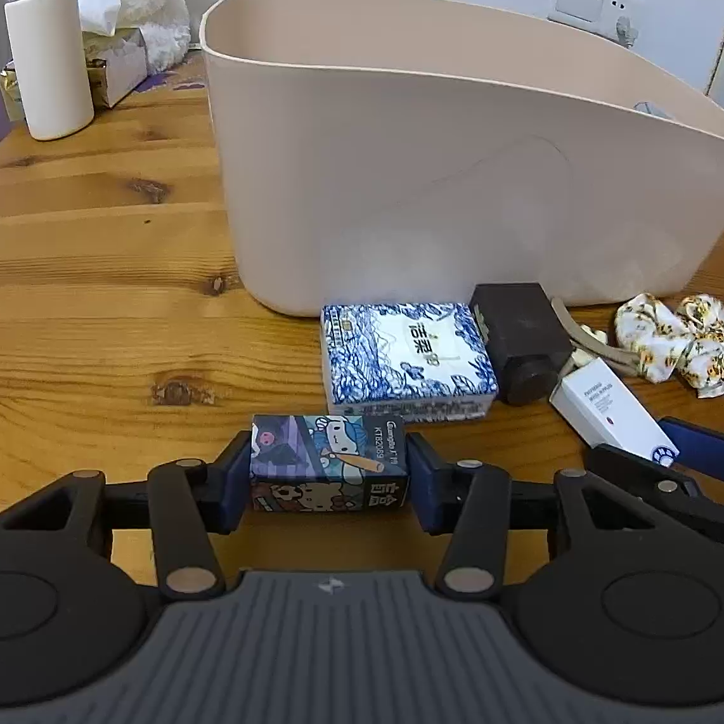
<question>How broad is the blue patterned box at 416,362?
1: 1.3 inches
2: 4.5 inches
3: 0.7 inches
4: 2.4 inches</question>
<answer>4: 2.4 inches</answer>
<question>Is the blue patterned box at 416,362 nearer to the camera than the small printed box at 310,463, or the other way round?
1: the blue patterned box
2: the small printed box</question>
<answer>2: the small printed box</answer>
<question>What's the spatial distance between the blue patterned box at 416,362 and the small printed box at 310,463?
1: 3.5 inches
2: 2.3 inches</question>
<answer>2: 2.3 inches</answer>
